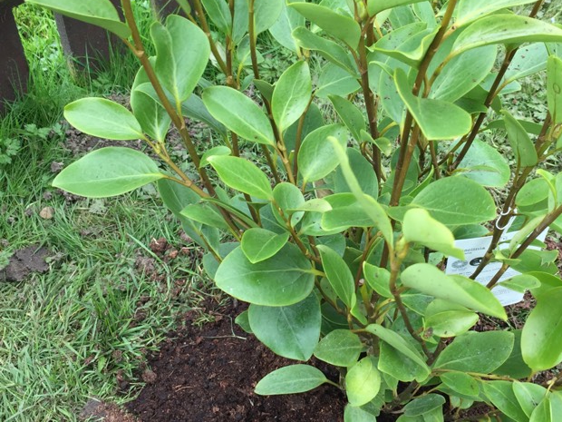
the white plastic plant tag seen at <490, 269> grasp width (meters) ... 0.073
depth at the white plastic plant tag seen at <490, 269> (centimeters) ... 111.1
